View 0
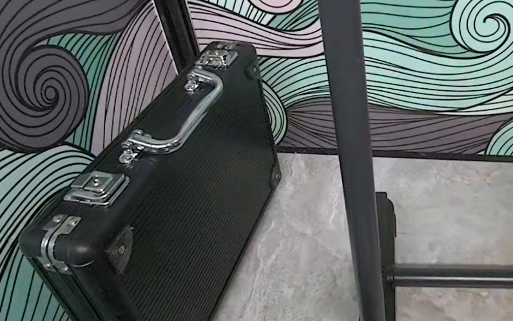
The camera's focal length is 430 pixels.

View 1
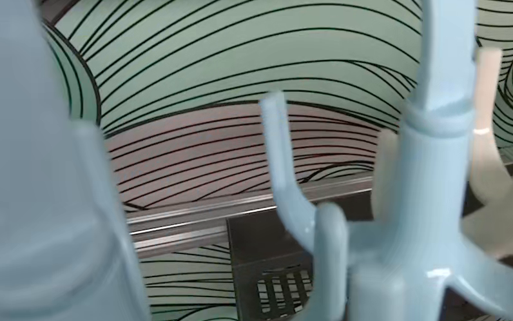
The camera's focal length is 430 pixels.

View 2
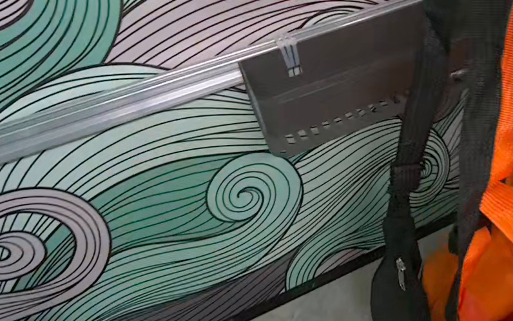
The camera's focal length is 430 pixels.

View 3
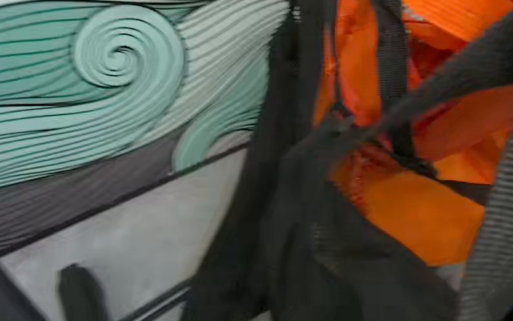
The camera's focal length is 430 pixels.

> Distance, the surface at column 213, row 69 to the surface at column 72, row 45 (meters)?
0.187 m
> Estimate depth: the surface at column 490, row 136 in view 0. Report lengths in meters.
0.604 m
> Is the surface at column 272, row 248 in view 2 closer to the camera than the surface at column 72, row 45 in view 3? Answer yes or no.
No
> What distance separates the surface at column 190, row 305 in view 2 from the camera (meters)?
0.744 m
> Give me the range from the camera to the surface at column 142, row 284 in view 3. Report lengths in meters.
0.587 m
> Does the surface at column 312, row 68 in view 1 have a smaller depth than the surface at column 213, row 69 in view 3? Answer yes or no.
Yes
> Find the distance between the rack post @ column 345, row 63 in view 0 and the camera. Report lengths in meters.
0.227 m
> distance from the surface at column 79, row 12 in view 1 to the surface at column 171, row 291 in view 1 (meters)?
0.288 m
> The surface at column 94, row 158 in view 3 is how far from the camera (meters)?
0.700 m
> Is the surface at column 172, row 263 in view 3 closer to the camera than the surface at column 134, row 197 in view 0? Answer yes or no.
No
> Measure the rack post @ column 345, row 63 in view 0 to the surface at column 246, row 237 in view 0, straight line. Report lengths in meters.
0.363 m
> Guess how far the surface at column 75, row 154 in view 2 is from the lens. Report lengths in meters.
0.587 m
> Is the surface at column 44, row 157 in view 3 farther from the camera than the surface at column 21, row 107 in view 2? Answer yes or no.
Yes
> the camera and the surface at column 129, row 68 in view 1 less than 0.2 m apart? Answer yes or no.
No
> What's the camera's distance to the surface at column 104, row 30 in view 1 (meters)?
0.378 m
